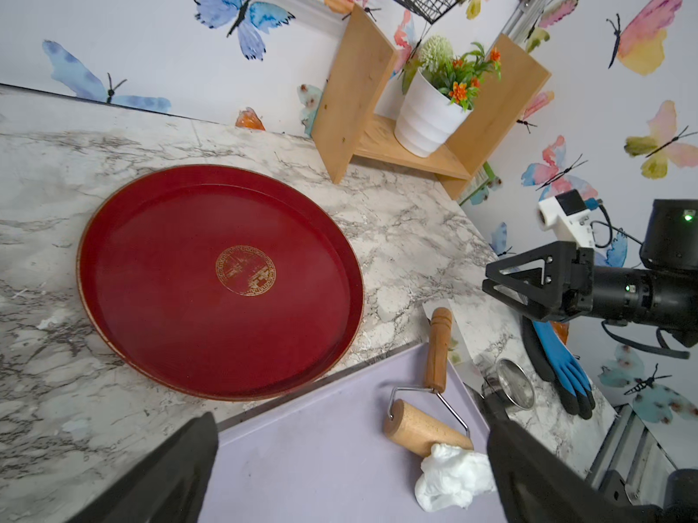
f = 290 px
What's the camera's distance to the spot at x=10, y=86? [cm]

37.7 centimeters

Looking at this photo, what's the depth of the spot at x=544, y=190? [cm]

67.6 centimeters

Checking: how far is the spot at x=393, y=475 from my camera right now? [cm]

29.9 centimeters

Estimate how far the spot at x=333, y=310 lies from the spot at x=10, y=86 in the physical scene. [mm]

487 millimeters

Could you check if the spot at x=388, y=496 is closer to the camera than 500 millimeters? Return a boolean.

true

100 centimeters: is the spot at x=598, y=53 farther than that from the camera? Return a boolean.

false

